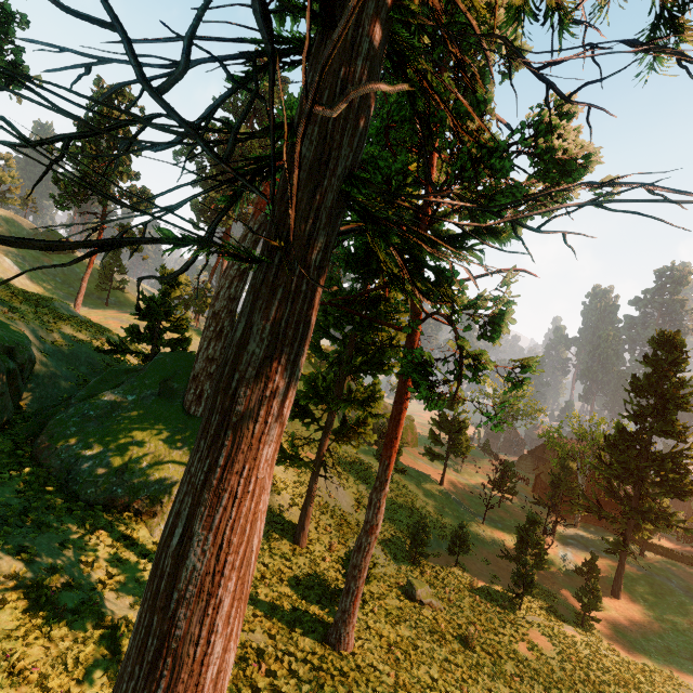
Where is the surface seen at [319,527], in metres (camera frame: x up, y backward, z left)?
(-11.45, -21.88, 1.67)

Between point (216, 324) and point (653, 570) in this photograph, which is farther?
point (653, 570)

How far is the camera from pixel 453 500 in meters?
39.8

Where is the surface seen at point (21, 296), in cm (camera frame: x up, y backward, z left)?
(354, -2434, 2286)

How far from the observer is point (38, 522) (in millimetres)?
11773

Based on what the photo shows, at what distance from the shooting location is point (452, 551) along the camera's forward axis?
2769cm

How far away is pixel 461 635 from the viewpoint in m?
17.8

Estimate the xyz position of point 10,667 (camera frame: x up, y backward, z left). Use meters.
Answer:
(-7.07, -7.63, 7.40)

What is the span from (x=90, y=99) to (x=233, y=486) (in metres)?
4.96

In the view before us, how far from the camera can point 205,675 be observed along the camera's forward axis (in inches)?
208

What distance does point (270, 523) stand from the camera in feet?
65.1

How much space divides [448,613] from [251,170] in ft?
77.8

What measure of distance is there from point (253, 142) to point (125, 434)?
44210 millimetres

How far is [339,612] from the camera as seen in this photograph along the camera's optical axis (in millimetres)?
13695

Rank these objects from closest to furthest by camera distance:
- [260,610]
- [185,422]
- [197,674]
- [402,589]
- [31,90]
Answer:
1. [31,90]
2. [197,674]
3. [260,610]
4. [185,422]
5. [402,589]

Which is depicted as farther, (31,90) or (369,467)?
(369,467)

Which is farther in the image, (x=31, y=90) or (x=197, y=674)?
(x=197, y=674)

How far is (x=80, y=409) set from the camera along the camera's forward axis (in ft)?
53.0

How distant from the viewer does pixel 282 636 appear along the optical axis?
12.9m

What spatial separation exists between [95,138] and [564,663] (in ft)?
177

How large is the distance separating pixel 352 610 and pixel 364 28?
17.5 metres

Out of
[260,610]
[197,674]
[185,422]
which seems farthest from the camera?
[185,422]

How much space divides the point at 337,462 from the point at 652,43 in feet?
106
